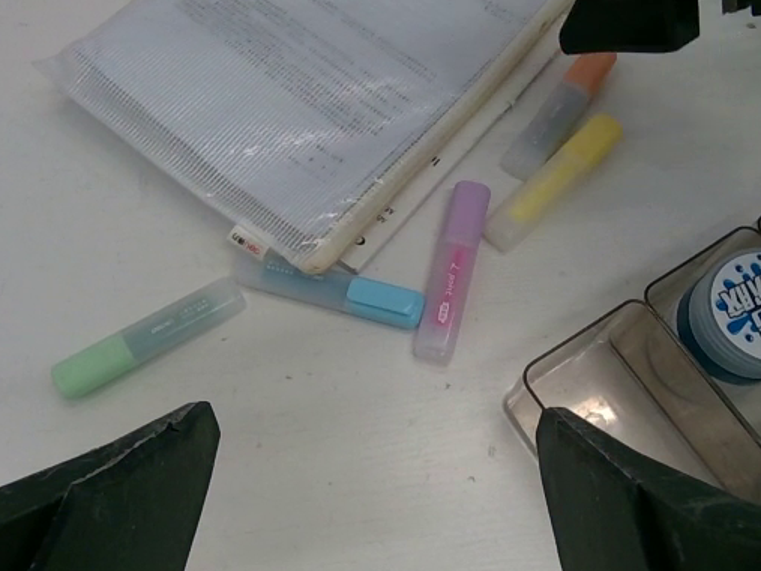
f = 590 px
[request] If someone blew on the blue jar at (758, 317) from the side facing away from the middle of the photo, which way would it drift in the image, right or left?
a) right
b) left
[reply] b
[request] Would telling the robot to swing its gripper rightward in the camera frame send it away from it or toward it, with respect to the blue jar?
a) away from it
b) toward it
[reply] b
